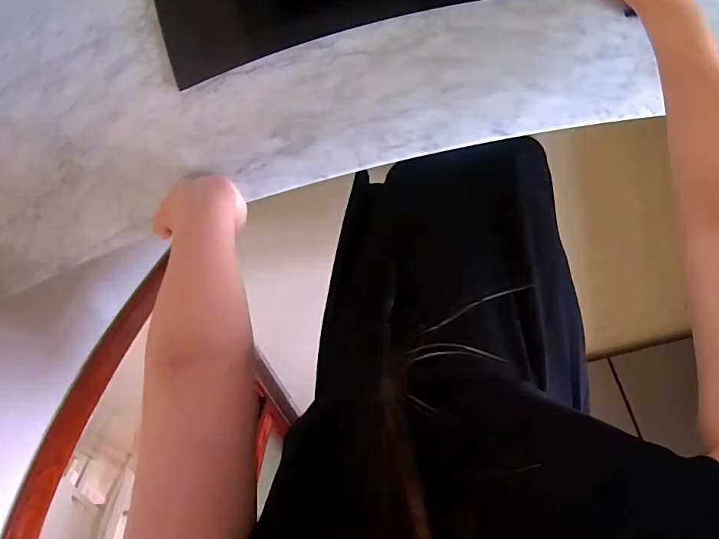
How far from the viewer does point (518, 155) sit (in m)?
0.814

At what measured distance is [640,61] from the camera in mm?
382

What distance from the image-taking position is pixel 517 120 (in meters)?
0.435

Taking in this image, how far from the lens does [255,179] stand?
0.511 m

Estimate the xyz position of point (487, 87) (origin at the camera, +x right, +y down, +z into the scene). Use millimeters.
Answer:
(119, -182, 425)

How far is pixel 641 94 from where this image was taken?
0.398 m

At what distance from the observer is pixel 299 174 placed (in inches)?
19.66

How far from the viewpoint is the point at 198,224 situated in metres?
0.423

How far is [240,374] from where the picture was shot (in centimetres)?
32.9

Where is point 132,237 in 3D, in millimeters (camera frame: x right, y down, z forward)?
(-319, -45, 588)

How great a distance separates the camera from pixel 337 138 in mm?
474

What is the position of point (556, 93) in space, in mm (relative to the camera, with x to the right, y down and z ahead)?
(190, -182, 417)
